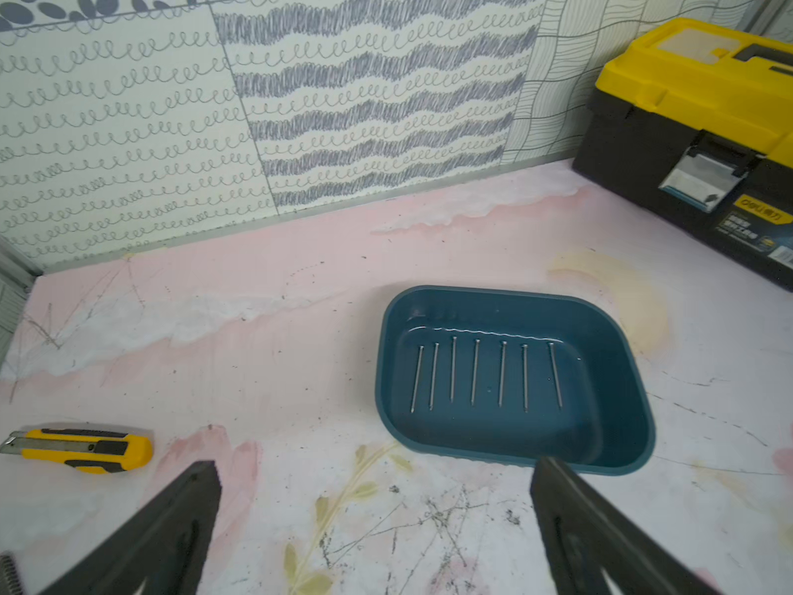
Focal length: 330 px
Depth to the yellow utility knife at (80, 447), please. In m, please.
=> 0.341 m
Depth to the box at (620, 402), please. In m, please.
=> 0.345 m
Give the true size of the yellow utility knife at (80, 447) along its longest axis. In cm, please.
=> 16.0 cm
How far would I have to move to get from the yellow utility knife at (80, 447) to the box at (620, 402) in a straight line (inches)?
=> 22.0 in
